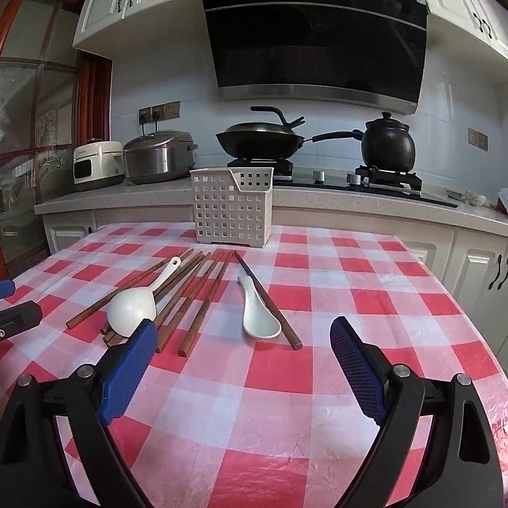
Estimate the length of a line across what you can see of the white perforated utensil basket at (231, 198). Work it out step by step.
Physical size ~ 14.4 cm
Opposite edges: (231, 168), (232, 243)
Size in the image = sqrt((232 - 231)**2 + (243 - 168)**2) = 75 px
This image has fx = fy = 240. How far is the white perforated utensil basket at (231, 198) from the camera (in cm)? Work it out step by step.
Distance = focal length * physical size / size in the image = 240 * 14.4 / 75 = 46.1 cm
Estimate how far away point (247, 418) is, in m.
0.150
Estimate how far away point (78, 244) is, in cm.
50.9
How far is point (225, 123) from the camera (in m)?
1.040
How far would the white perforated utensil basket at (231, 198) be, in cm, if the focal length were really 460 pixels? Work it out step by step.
Distance = focal length * physical size / size in the image = 460 * 14.4 / 75 = 88.3 cm
